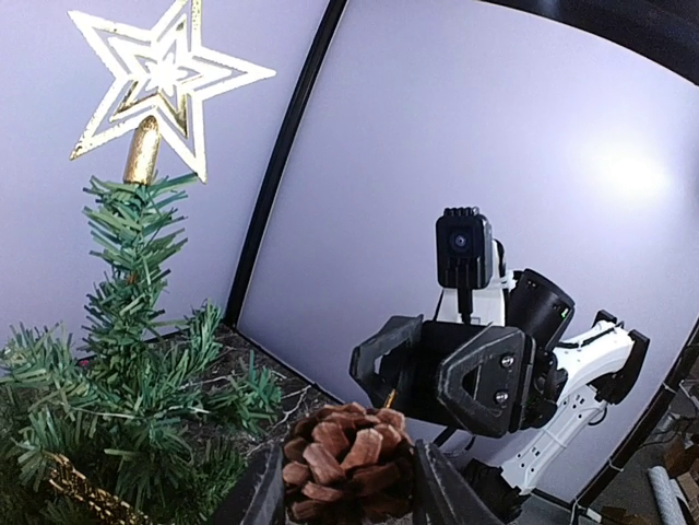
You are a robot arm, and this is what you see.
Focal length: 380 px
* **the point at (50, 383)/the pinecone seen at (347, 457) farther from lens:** the point at (50, 383)
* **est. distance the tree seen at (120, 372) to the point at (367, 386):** 4.9 inches
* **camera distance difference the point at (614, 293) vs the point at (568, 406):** 4.7 inches
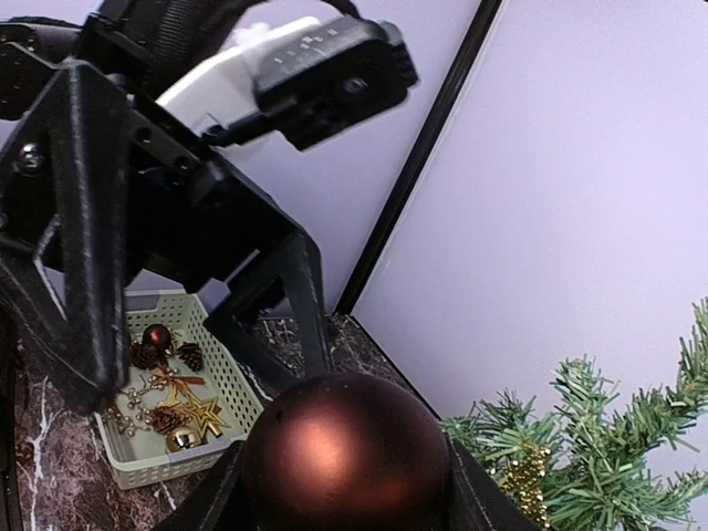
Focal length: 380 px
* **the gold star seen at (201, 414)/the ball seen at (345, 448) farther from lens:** the gold star
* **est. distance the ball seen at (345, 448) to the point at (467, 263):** 26.9 inches
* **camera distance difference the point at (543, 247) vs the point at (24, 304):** 20.5 inches
